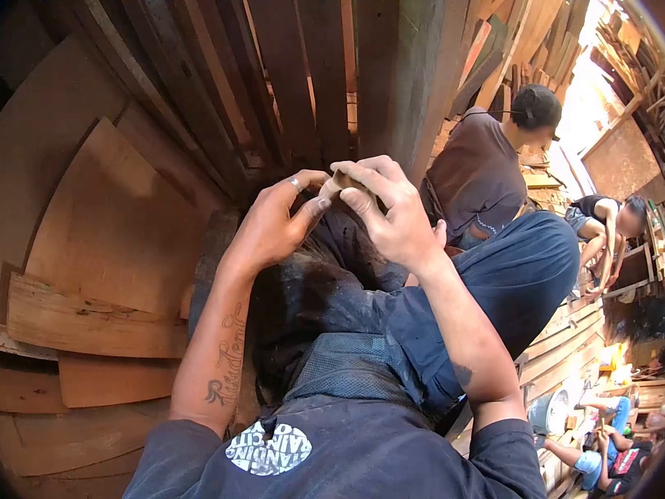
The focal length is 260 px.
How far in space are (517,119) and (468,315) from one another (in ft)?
2.35

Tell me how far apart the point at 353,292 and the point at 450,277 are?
0.19 metres

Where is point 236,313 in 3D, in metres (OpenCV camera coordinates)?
(-0.108, 0.073, 0.270)

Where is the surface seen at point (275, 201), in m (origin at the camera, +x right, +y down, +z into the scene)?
(-0.063, -0.053, 0.273)

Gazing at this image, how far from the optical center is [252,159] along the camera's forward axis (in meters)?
1.02

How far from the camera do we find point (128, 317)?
0.36 meters

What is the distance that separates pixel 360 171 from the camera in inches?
10.70

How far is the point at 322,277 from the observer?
1.480ft

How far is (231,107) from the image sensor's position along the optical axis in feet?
2.28

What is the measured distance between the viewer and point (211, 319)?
10.00 inches

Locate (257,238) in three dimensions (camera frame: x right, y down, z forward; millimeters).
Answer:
(-81, -12, 269)

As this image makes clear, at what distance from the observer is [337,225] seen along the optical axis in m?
0.54

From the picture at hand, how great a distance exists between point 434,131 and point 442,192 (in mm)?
713

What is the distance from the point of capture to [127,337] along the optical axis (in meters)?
0.36

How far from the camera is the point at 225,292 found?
25.7 cm

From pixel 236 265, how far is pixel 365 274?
35.9 centimetres

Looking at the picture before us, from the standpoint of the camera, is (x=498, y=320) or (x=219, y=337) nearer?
(x=219, y=337)

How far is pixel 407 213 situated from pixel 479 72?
1730 millimetres

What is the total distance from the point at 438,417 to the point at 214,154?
93.6 centimetres
